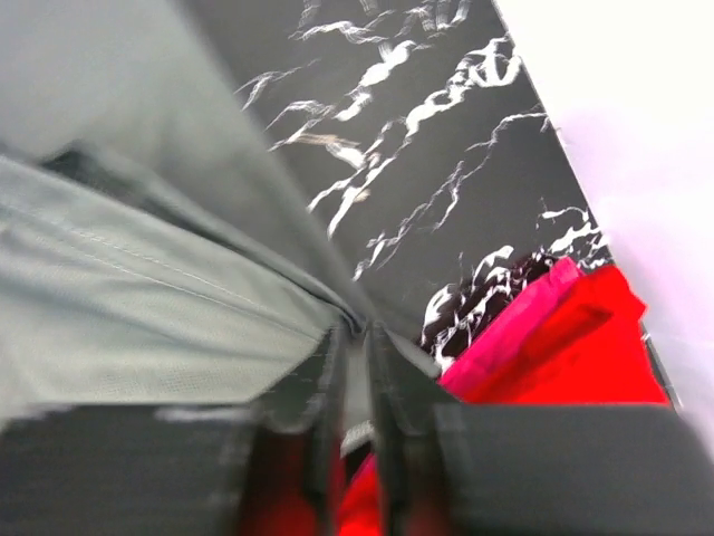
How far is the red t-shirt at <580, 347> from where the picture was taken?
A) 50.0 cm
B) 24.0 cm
B) 24.0 cm
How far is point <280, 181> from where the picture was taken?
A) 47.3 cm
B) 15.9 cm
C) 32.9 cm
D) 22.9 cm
D) 22.9 cm
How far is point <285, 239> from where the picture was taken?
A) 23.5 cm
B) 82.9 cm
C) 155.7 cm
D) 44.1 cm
A) 23.5 cm
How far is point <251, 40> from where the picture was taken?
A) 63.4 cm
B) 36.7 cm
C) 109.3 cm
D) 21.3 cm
D) 21.3 cm
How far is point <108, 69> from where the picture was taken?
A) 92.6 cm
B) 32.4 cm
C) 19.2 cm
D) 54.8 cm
C) 19.2 cm
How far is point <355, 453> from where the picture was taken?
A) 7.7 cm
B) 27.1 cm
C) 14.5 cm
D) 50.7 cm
B) 27.1 cm
